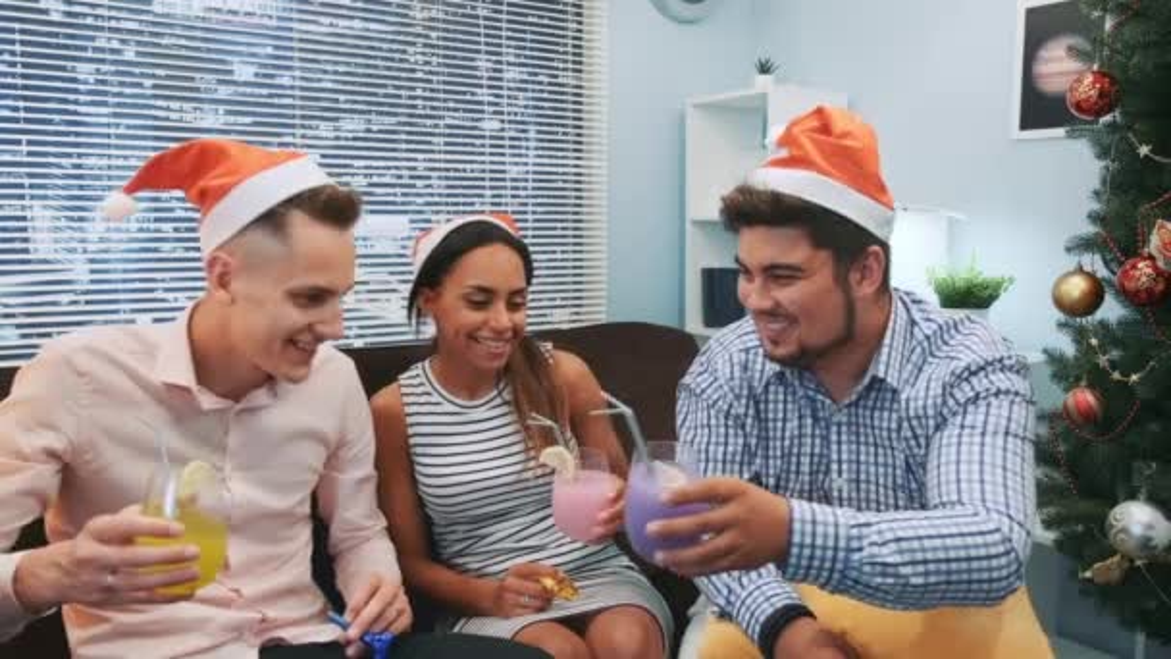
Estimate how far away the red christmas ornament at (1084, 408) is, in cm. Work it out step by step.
Edges: (1082, 385), (1082, 426)
Real size ≈ 9.8 cm
Apparent size = 426 - 385 = 41 px
Focal length ≈ 930 px
Depth = focal length * real size / apparent size = 930 * 9.8 / 41 = 222.3 cm
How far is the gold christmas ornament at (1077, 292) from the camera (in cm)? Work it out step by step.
Edges: (1051, 293), (1104, 293)
Real size ≈ 12.9 cm
Apparent size = 1104 - 1051 = 53 px
Depth = focal length * real size / apparent size = 930 * 12.9 / 53 = 226.4 cm
